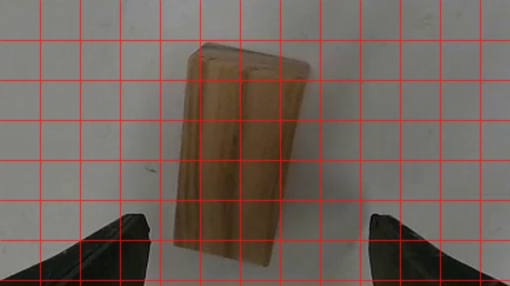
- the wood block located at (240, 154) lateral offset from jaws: left 0.3 cm
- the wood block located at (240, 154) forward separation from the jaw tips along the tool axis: 1.1 cm
